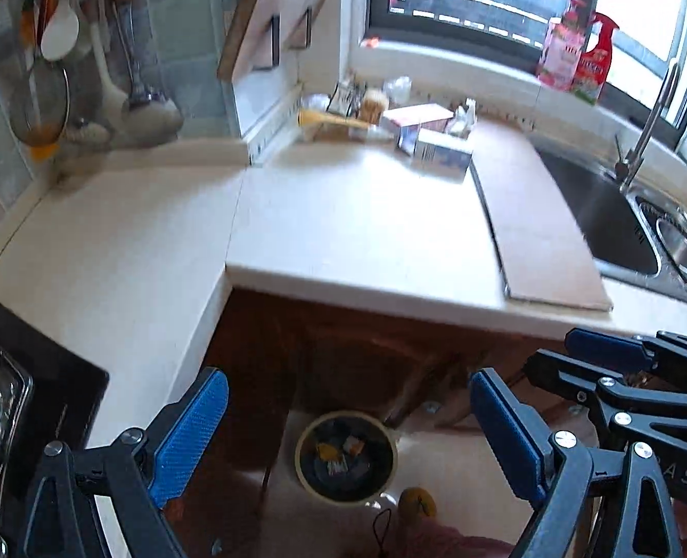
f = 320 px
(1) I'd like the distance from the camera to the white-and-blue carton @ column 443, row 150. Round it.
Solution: ~17 in
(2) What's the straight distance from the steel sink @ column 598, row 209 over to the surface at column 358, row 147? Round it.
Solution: ~24 in
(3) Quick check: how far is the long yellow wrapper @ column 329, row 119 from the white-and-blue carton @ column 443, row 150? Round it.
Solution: ~7 in
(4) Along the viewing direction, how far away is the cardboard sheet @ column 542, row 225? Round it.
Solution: ~14 in
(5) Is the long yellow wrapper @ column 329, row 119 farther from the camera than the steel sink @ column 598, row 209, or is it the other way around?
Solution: the steel sink
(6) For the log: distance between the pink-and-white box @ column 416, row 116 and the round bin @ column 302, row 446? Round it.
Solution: ~28 in
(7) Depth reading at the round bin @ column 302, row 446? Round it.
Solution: ~26 in
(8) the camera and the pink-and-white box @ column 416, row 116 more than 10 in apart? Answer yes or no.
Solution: yes
